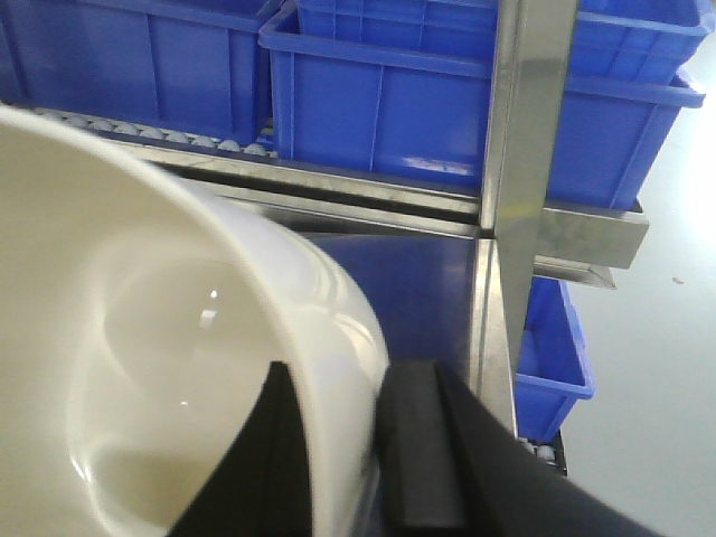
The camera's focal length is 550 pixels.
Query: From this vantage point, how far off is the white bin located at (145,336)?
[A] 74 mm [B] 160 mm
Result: [B]
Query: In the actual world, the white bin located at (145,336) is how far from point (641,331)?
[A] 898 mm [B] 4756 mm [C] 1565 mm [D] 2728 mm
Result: [C]
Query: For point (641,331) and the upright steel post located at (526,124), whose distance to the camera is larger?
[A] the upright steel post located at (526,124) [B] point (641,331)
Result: [B]
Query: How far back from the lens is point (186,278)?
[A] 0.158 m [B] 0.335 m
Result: [A]
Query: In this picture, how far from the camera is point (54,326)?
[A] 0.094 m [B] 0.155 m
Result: [B]
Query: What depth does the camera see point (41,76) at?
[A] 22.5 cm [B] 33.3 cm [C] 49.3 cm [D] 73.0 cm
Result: [D]
